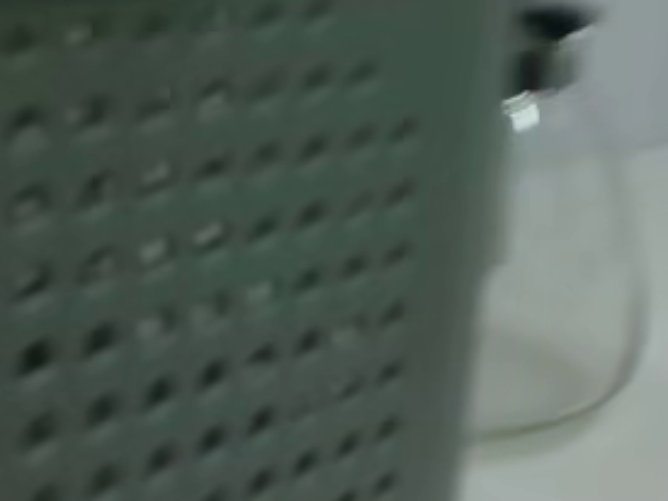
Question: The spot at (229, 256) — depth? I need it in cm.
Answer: about 20.7 cm

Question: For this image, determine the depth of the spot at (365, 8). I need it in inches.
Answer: about 8.5 in

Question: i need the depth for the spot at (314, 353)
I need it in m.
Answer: about 0.227 m

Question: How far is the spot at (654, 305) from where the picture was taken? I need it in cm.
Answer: about 53.8 cm

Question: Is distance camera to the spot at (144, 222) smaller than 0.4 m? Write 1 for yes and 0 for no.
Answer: 1

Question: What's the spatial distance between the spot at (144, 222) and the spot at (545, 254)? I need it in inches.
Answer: about 9.1 in

